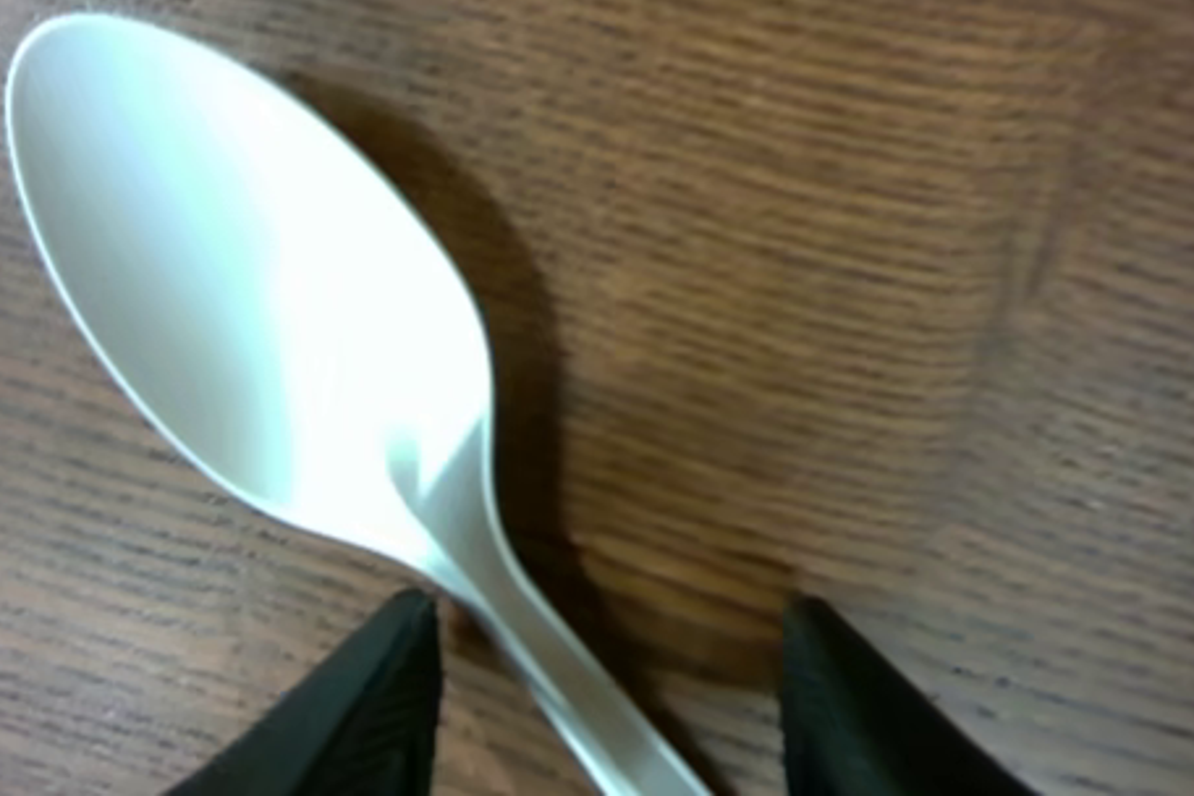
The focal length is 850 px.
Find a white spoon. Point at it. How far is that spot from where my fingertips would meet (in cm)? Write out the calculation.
Where the fingertips would meet: at (605, 633), depth ~ 9.5 cm
White spoon: at (263, 289), depth ~ 9.4 cm
Forward = object depth - fingertip depth = 9.4 - 9.5 = -0.1 cm
Right of the fingertips ~ -3.8 cm
Down from the fingertips ~ -3.8 cm
Straight-line distance = sqrt(forward**2 + right**2 + down**2) = sqrt((-0.1)**2 + (-3.8)**2 + (-3.8)**2) = 5.4 cm
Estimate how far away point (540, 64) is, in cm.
9.3
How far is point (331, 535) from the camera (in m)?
0.098
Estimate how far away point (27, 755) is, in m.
0.107
